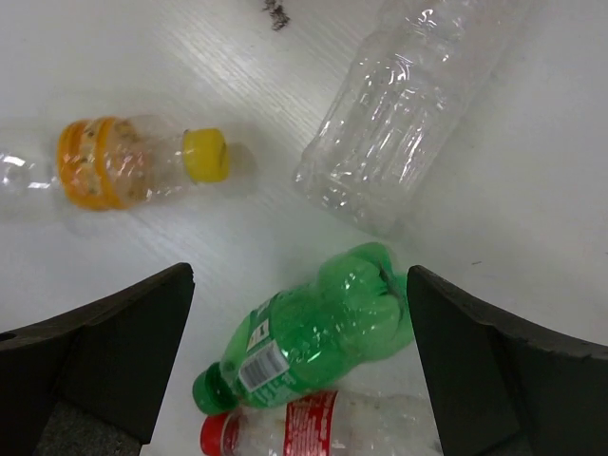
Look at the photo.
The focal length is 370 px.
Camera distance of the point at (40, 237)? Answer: 10.8 inches
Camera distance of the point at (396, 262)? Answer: 9.5 inches
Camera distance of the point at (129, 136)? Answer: 8.7 inches
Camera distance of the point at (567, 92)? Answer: 8.5 inches
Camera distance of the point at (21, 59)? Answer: 10.3 inches
